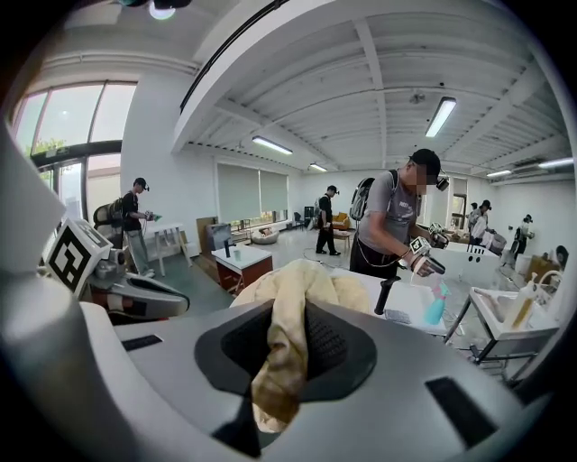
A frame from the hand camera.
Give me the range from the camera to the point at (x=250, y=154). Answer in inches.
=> 158.1 inches
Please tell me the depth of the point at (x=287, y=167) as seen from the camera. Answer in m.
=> 5.614 meters
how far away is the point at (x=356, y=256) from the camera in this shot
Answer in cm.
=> 102.4 centimeters
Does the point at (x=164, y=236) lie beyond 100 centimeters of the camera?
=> Yep
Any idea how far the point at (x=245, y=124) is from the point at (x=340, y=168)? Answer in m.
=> 4.253 meters
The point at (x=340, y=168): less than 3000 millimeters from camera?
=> Nope
